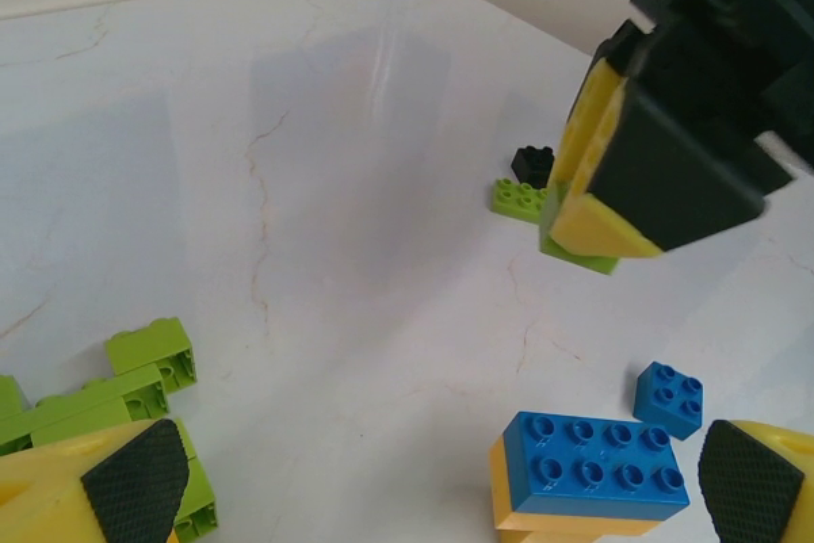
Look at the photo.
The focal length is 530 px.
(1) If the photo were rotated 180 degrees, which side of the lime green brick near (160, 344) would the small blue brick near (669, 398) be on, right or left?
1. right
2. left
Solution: 2
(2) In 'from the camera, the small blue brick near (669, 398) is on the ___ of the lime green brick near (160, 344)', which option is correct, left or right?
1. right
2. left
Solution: 1
